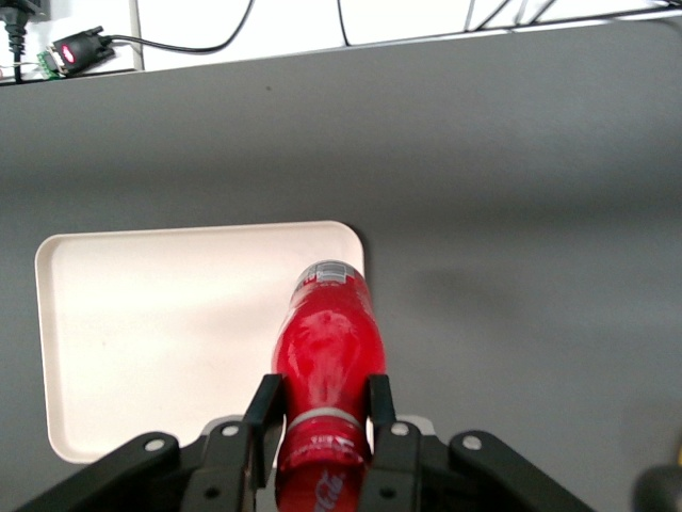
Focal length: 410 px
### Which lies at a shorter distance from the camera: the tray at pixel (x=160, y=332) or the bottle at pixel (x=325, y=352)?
The bottle.

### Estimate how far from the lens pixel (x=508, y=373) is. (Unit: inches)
16.9 in.

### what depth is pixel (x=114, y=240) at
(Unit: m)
0.456 m.

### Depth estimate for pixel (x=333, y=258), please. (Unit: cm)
43.5 cm.

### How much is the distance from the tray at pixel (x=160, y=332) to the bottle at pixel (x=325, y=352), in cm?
36.6 cm.

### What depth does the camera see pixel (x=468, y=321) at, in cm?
43.0 cm.

